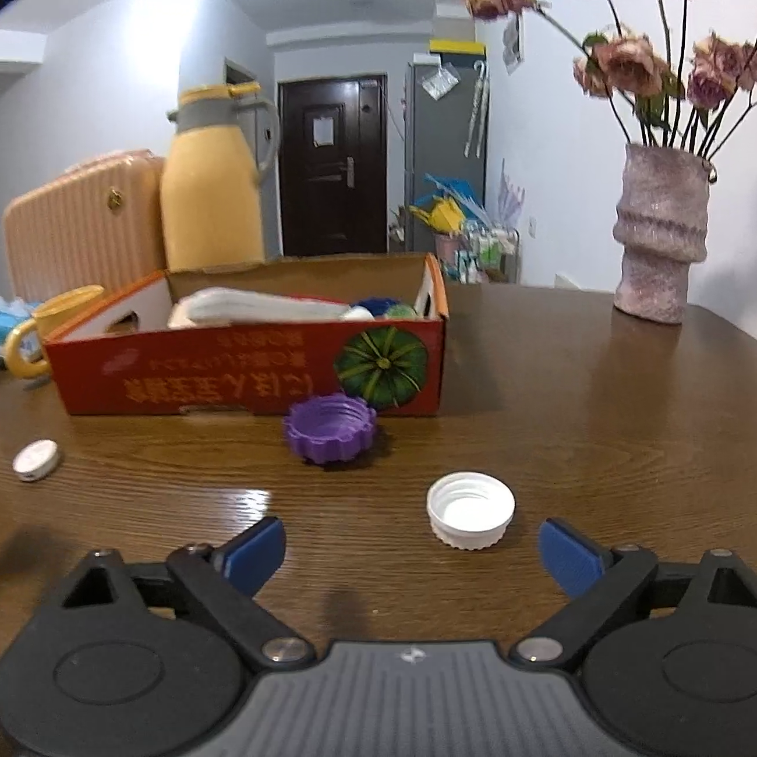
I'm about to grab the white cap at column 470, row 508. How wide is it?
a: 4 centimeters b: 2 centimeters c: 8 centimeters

a

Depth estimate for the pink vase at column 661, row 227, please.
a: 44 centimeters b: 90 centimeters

a

